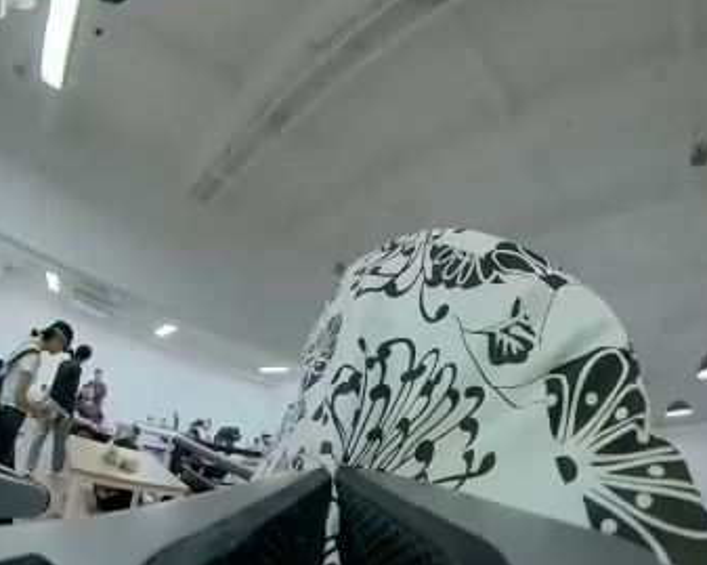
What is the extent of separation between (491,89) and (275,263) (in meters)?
2.865

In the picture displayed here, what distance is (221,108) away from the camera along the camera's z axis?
229.5 centimetres

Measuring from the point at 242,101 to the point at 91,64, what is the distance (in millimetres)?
1366

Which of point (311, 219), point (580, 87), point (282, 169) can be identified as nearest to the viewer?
point (580, 87)

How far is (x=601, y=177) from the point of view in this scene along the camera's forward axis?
2435 mm

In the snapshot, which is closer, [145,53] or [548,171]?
[145,53]

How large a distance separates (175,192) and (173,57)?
151.6cm

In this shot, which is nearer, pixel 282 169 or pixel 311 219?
pixel 282 169

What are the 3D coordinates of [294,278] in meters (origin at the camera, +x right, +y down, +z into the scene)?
(-0.739, -0.058, 3.951)

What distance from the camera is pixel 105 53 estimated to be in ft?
5.863

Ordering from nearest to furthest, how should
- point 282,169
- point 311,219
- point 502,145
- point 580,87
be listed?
point 580,87, point 502,145, point 282,169, point 311,219

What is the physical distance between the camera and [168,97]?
2206 millimetres

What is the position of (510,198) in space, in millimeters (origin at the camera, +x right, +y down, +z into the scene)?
(1527, -831, 2913)

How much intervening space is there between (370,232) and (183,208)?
212.2 centimetres

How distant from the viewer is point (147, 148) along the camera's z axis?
8.804 feet

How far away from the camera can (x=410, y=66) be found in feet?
6.580

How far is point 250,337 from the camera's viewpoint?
337.4 cm

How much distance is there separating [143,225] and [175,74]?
149.7 cm

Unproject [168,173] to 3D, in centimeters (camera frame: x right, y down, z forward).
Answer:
(-192.9, -119.0, 299.1)

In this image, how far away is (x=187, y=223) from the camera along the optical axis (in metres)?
3.140

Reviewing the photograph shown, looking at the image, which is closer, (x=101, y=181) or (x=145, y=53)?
(x=145, y=53)

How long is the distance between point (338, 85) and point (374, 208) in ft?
5.131

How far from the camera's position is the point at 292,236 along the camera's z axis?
158.16 inches
